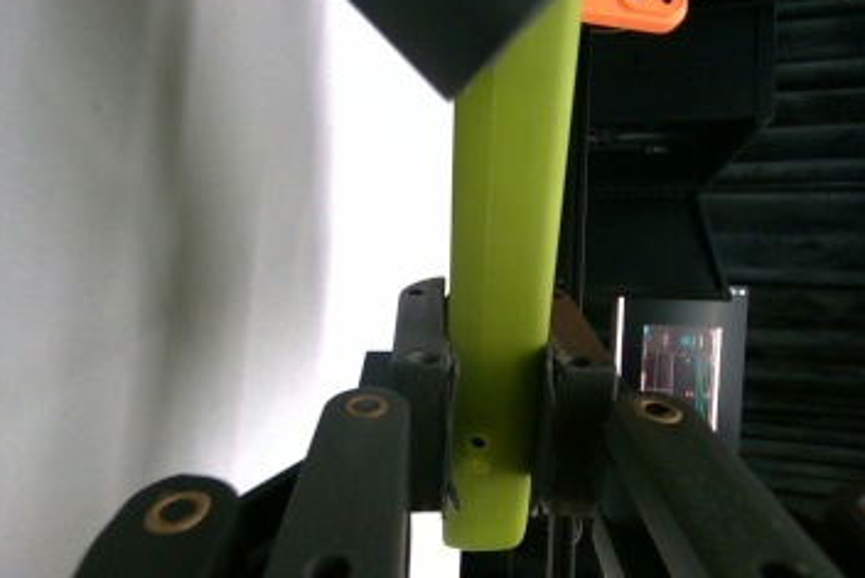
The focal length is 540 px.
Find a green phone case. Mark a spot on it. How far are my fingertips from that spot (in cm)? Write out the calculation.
Where the fingertips would meet: at (469, 313), depth ≈ 11.2 cm
Green phone case: at (517, 102), depth ≈ 7.0 cm
Forward = object depth - fingertip depth = 7.0 - 11.2 = -4.2 cm
Right of the fingertips ≈ 0.3 cm
Down from the fingertips ≈ -3.0 cm
Distance = sqrt(forward^2 + right^2 + down^2) = sqrt((-4.2)^2 + 0.3^2 + (-3.0)^2) = 5.2 cm
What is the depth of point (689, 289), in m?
1.191
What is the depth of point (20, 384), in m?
0.088
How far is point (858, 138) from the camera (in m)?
2.549
